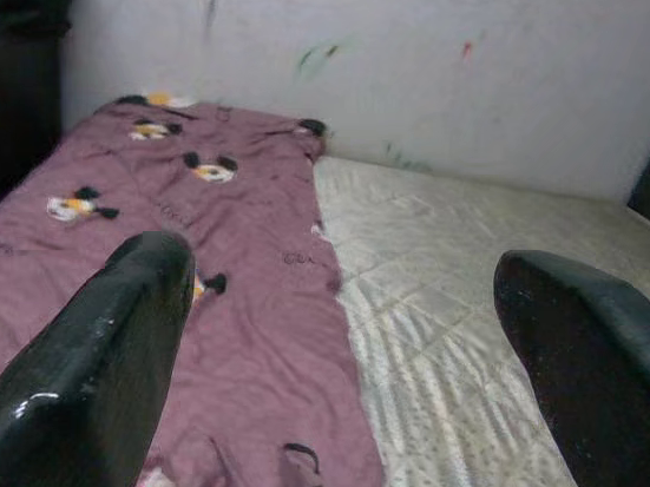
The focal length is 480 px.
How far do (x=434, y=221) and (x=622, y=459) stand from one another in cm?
116.8

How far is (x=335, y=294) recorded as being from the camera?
31.90 inches

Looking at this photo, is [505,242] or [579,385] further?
[505,242]

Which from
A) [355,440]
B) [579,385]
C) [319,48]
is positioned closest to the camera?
[579,385]

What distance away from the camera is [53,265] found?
0.725 meters

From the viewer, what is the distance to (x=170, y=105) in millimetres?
1326

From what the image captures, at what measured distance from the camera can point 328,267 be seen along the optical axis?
2.800ft

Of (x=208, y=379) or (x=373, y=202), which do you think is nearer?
(x=208, y=379)

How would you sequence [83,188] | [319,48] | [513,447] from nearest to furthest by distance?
[513,447]
[83,188]
[319,48]

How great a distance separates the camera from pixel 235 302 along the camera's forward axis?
731 mm

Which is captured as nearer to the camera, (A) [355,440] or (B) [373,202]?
(A) [355,440]

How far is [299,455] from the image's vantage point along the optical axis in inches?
20.38

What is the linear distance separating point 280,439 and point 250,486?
0.109 meters

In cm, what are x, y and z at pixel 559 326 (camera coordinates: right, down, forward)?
(3.9, 1.4, 8.0)

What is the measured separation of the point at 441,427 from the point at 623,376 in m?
0.609

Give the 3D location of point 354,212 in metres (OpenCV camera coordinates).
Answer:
(0.070, -0.074, 1.145)

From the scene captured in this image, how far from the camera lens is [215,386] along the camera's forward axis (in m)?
0.574

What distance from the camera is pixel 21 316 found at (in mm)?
623

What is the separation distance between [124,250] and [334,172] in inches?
50.79

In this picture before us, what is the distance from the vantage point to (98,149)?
3.537ft

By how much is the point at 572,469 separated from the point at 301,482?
0.440 metres

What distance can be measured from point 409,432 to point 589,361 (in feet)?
1.905

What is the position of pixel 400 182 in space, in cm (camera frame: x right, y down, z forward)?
(22.1, -18.2, 141.2)
